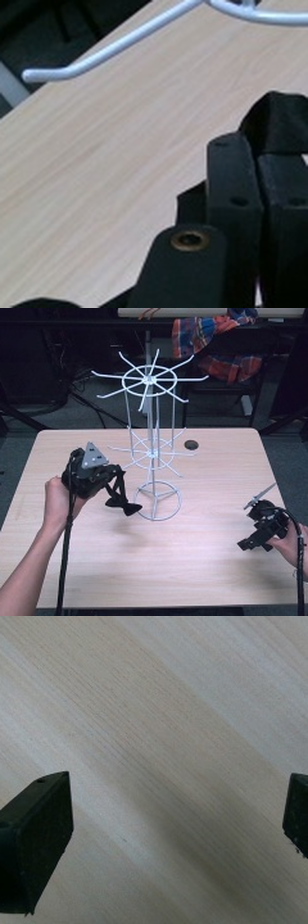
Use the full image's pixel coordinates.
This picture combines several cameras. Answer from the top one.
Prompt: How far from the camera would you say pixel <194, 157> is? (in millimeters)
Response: 360 mm

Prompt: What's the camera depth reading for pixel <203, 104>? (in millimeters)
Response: 389 mm

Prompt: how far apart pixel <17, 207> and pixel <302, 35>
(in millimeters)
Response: 287 mm

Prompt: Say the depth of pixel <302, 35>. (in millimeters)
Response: 400 mm

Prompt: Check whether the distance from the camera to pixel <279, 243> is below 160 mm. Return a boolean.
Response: true

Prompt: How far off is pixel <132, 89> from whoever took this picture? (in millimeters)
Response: 430 mm

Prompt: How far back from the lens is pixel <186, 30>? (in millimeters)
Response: 454 mm

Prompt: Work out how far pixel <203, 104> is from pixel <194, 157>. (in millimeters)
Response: 54 mm

